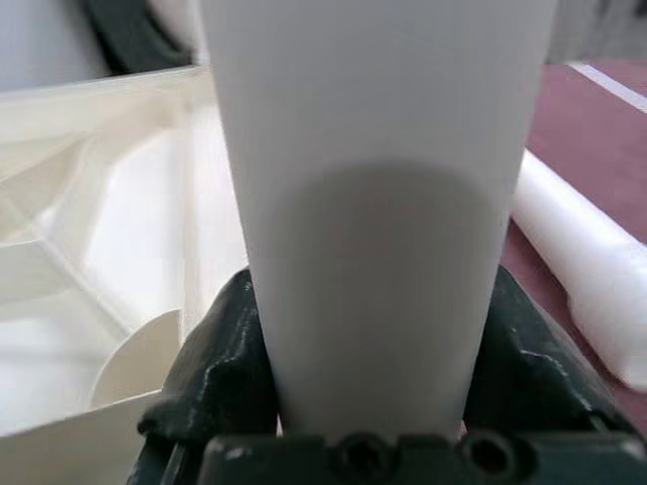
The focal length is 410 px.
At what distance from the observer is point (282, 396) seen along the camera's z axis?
2.56 inches

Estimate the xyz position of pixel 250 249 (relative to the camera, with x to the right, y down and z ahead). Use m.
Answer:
(-0.010, 0.002, 0.056)

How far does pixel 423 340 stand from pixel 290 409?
1.00 inches

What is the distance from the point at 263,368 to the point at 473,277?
0.03m

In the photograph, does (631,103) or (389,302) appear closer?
(389,302)

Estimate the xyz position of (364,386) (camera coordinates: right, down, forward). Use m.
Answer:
(0.006, 0.022, 0.059)

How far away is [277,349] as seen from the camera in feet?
0.20

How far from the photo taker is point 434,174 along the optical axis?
54 mm

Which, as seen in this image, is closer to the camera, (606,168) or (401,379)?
(401,379)

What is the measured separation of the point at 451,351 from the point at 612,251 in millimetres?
171

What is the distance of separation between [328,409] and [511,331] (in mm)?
29

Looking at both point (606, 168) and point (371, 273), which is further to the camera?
point (606, 168)

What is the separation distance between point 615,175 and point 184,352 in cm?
31.1

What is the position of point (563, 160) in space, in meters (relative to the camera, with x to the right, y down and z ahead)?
(0.174, -0.056, 0.298)

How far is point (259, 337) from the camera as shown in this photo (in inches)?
2.45

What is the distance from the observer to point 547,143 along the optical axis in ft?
1.05

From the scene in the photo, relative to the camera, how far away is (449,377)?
0.06 metres

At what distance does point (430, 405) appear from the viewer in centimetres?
6.2

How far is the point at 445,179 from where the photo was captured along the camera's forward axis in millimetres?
54

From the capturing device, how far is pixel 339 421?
0.207 ft
